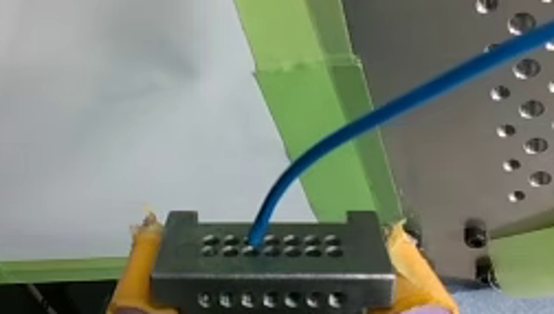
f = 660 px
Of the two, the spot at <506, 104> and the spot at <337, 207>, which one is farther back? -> The spot at <337, 207>
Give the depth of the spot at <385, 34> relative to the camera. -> Around 9.6 inches
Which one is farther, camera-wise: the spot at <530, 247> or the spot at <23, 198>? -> The spot at <23, 198>
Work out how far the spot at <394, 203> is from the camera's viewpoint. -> Around 12.3 inches
